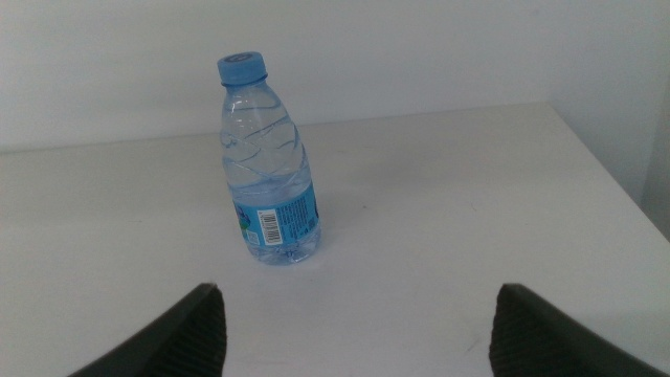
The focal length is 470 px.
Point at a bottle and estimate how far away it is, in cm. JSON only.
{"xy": [266, 165], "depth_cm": 34.0}
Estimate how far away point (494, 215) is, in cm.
41.8
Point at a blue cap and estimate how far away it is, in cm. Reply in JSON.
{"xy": [241, 66], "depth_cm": 31.4}
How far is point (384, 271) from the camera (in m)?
0.372
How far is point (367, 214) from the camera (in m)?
0.444
